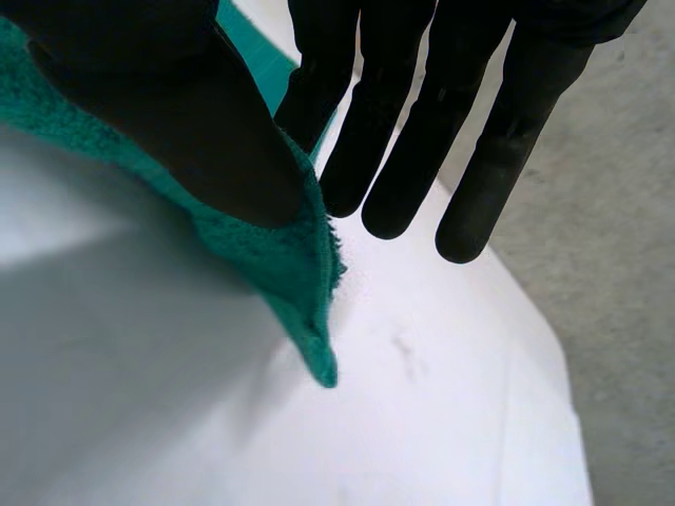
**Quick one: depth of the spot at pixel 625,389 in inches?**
24.0 inches

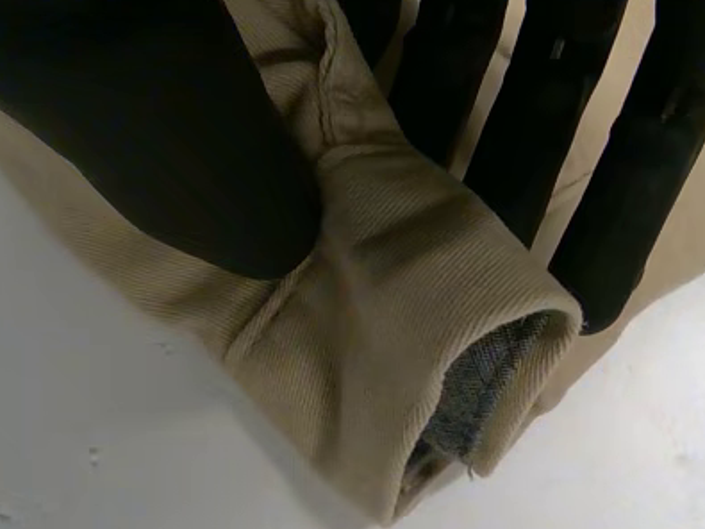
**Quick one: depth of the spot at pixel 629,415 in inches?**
7.0 inches

